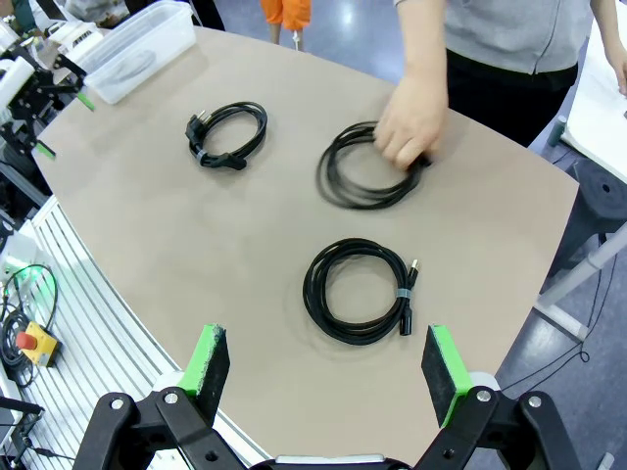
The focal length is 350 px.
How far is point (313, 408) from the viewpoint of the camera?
394 mm

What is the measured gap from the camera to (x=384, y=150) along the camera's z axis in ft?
1.66

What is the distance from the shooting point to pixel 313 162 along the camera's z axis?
0.56 meters

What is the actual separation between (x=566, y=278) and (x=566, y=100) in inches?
55.89

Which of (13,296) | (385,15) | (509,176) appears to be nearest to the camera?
(509,176)

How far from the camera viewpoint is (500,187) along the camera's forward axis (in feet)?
1.60

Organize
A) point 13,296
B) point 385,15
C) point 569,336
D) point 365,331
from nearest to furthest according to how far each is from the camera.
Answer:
point 365,331 → point 13,296 → point 569,336 → point 385,15

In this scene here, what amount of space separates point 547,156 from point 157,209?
1.80 meters

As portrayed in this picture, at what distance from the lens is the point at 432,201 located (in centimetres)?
49.5

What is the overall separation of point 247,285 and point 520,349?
1.15 meters

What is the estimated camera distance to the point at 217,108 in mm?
660

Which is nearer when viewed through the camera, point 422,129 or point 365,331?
point 365,331

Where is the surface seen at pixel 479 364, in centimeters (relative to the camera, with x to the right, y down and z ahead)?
(20.1, 14.7, 38.5)

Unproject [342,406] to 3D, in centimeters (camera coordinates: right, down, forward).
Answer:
(3.2, 19.3, 39.1)

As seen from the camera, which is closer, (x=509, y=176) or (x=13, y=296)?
(x=509, y=176)

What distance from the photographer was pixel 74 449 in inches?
20.85

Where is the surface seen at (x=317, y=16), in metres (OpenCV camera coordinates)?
(0.021, -1.805, 2.395)

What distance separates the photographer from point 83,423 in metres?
0.56

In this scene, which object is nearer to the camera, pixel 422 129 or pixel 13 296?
pixel 422 129

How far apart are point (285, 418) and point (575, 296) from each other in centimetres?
136.3

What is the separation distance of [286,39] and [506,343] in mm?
2482

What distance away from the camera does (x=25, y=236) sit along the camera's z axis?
0.76 m

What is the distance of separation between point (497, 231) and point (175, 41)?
84.2cm
